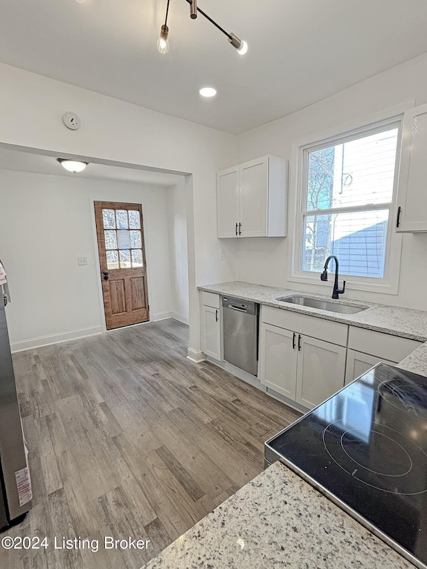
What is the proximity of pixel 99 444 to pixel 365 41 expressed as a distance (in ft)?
10.9

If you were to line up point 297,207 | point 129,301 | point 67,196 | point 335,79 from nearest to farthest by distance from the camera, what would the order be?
point 335,79 → point 297,207 → point 67,196 → point 129,301

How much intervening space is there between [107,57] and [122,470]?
2.79 meters

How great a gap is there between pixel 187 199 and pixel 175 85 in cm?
117

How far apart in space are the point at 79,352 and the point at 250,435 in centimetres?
273

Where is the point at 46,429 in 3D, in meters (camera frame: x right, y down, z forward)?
(-1.35, 1.18, 2.24)

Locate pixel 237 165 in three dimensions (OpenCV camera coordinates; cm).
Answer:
(29, -140, 324)

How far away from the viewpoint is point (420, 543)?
20.6 inches

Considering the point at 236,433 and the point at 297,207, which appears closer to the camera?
the point at 236,433

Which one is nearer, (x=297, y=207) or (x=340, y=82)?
(x=340, y=82)

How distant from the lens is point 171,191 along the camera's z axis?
4914 millimetres

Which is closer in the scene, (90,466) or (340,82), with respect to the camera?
(90,466)

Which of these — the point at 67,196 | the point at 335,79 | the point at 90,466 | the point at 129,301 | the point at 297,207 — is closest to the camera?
the point at 90,466

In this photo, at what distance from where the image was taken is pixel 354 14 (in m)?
1.57

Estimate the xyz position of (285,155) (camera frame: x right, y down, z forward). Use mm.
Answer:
(760, -1351, 2898)

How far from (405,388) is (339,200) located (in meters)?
1.98

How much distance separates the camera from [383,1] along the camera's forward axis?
149 cm

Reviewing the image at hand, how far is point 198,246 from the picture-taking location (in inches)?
127

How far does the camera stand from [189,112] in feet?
9.01

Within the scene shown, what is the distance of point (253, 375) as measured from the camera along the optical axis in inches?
110

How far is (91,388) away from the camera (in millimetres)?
2854

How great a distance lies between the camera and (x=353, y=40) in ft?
5.81

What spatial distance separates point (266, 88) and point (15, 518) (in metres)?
3.38
